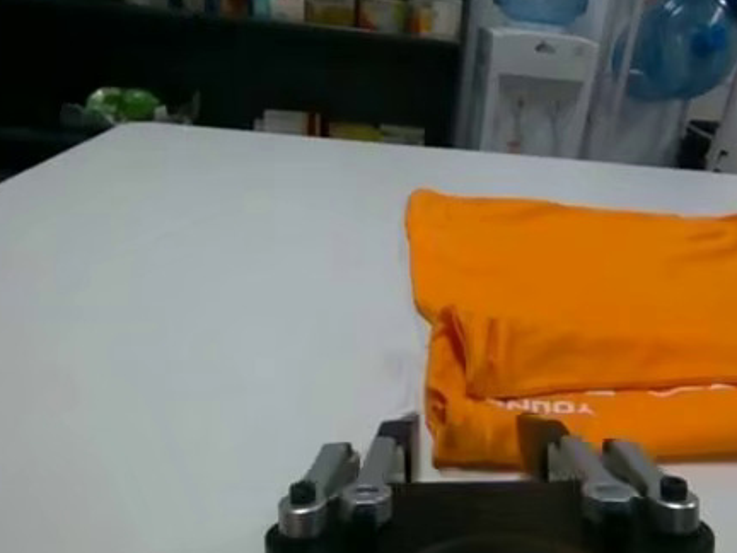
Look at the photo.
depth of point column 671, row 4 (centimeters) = 147.1
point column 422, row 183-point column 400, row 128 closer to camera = point column 422, row 183
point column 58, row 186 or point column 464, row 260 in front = point column 464, row 260
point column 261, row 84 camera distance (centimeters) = 193.5
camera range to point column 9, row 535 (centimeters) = 19.3
